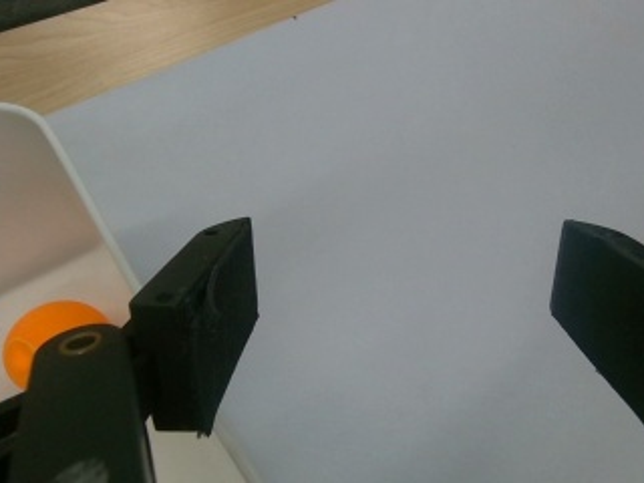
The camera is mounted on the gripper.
Question: Say the depth of the point at (481, 427). Measure in centimeters. Leave out the unit.
Answer: 22.2

Question: Estimate, in the real 3D scene, the distance from the white bin seen at (55, 151) to the point at (481, 427). Measure in centimeters. Leave out the unit.
Answer: 22.7

Question: Depth-wise, which is further back, the point at (266, 427) or the point at (288, 194)?
Answer: point at (288, 194)

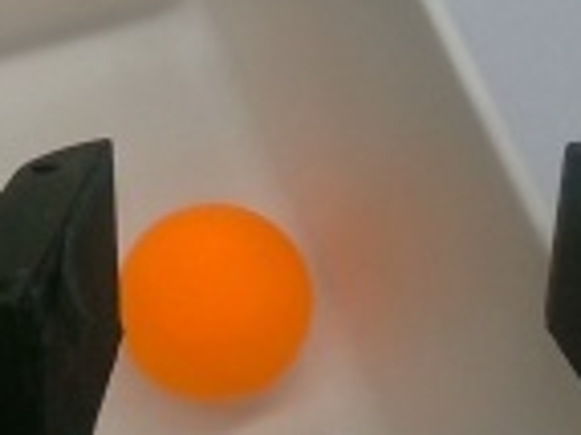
Question: Say the depth of the point at (388, 404). Measure in centimeters. Leave out the unit.
Answer: 19.4

Question: Estimate, in the real 3D scene, the distance from the orange ball seen at (213, 302) to the point at (424, 359). Measure in centimeters. Leave out the unit.
Answer: 4.3

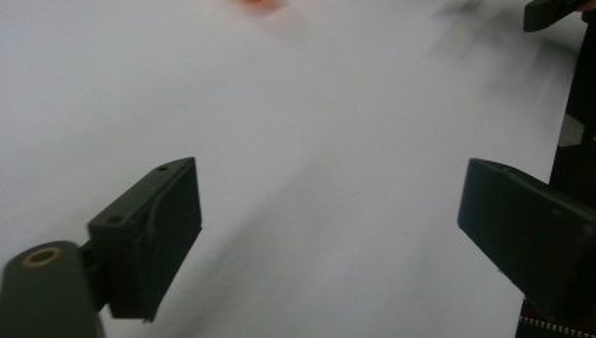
Question: Say the depth of the point at (547, 161). Measure in centimeters. Leave out the unit.
Answer: 21.4

Question: Estimate, in the real 3D scene, the distance from the point at (547, 300) to the point at (38, 113). Measure in centimeters. Leave out the unit.
Answer: 20.4

